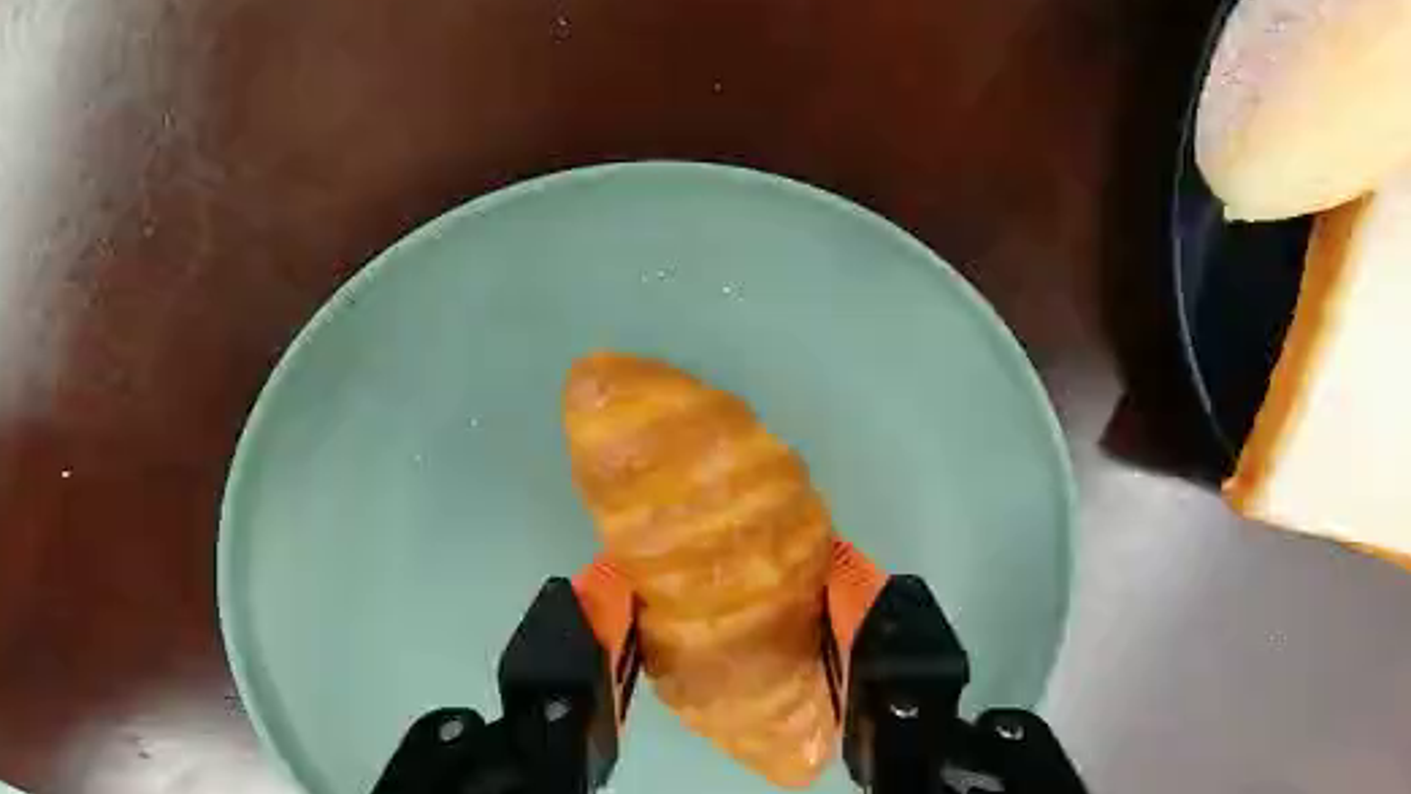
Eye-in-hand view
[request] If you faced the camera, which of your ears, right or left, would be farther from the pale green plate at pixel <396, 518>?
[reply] left
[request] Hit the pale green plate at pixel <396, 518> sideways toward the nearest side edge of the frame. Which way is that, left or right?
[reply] left
